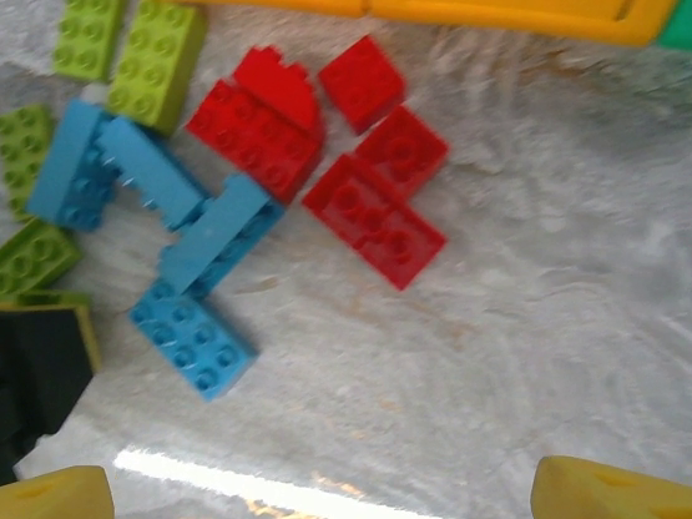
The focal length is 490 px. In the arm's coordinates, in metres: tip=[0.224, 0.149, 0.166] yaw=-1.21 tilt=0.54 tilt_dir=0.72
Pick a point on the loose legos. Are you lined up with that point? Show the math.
Loose legos: pixel (240, 187)
Spot straight below the gripper: (384, 389)
Gap right in the picture ≈ -0.061 m
Gap up in the picture ≈ 0.098 m
Picture right, in the arm's axes = (cos(yaw), sin(yaw)) = (cos(-1.21), sin(-1.21)) = (0.353, -0.936)
Picture up, in the arm's axes = (-sin(yaw), cos(yaw)) = (0.936, 0.353)
Move = gap right · picture right + gap up · picture up = -0.061 · (0.353, -0.936) + 0.098 · (0.936, 0.353) = (0.070, 0.092) m
Goal = tip + move = (0.224, 0.149) + (0.070, 0.092) = (0.294, 0.241) m
Distance to move = √(0.070² + 0.092²) = 0.116 m
Lined up (within 0.02 m)? 0.116 ≥ 0.02, so no
